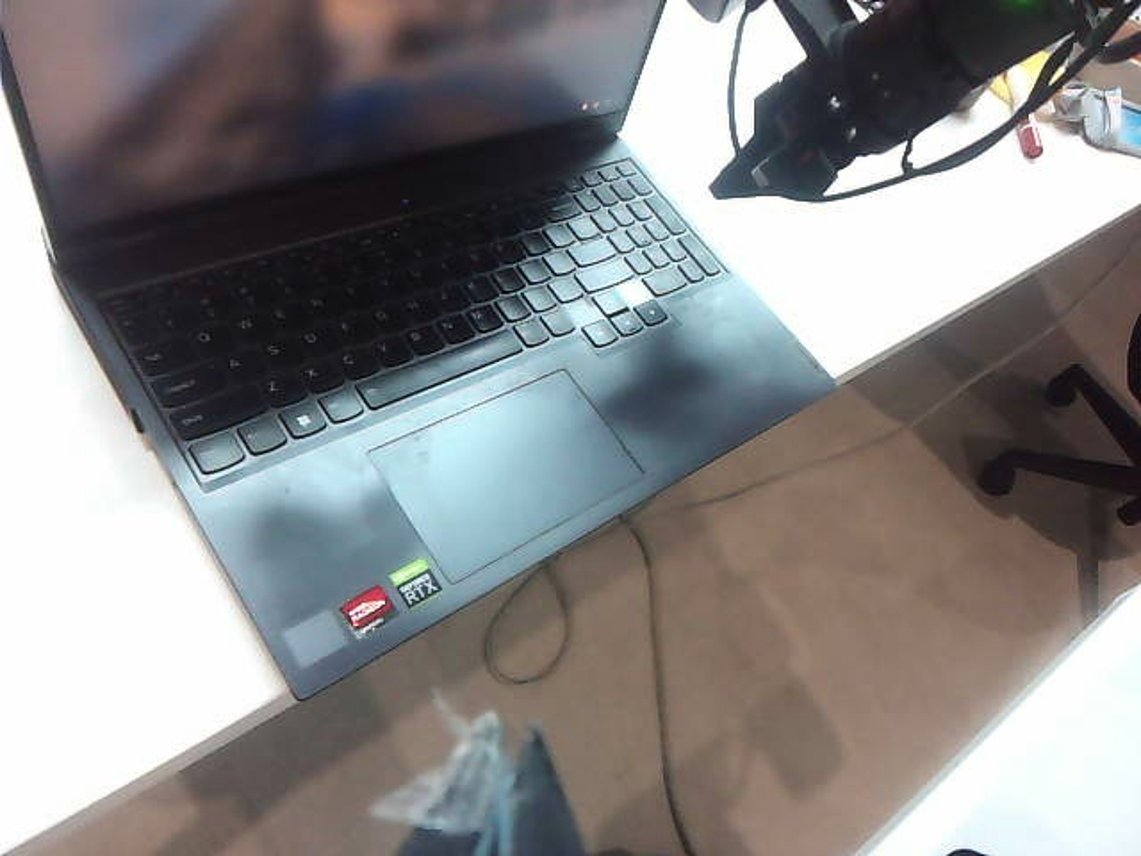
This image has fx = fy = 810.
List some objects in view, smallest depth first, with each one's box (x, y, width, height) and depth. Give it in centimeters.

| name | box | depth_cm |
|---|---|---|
| black laptop | [0, 0, 833, 697] | 43.2 |
| black office chair | [979, 317, 162, 209] | 160.3 |

